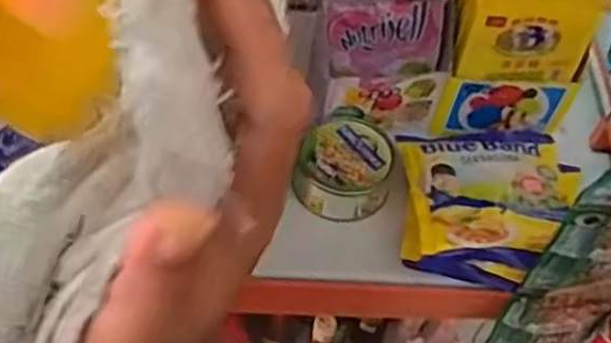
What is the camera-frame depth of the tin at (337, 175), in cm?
58.2
